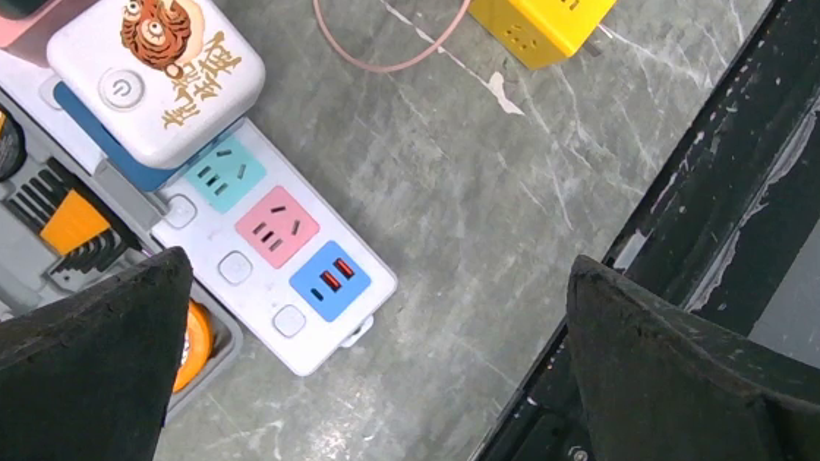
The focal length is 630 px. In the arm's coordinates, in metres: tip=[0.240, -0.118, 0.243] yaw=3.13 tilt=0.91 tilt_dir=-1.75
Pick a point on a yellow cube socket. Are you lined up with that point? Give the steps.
Yellow cube socket: at (541, 8)
Spot straight below the gripper: (316, 223)
Offset right in the picture ≈ 0.118 m
Offset up in the picture ≈ 0.118 m
Picture right, in the arm's axes = (cos(yaw), sin(yaw)) = (cos(3.13), sin(3.13)) = (-1.000, 0.012)
Picture up, in the arm's axes = (-sin(yaw), cos(yaw)) = (-0.012, -1.000)
Move = offset right × picture right + offset up × picture up = 0.118 × (-1.000, 0.012) + 0.118 × (-0.012, -1.000) = (-0.119, -0.117) m
Goal = tip + move = (0.240, -0.118) + (-0.119, -0.117) = (0.121, -0.235) m
Distance to move = √((-0.119)² + (-0.117)²) = 0.167 m
Lined up (within 0.02 m)? 0.167 ≥ 0.02, so no
